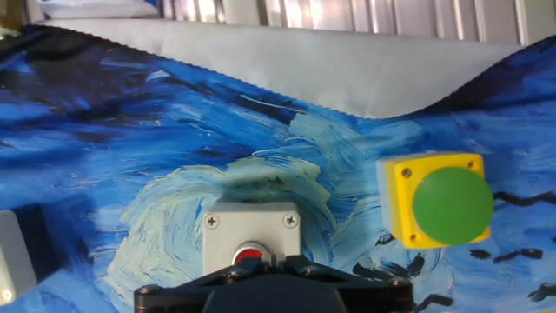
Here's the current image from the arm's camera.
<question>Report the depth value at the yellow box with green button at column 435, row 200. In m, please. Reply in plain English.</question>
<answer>Looking through the camera, the yellow box with green button at column 435, row 200 is about 0.296 metres away.</answer>
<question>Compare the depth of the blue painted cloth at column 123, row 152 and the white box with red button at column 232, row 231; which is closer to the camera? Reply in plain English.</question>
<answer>Weighing the blue painted cloth at column 123, row 152 against the white box with red button at column 232, row 231 for camera distance, the nearer is the white box with red button.</answer>
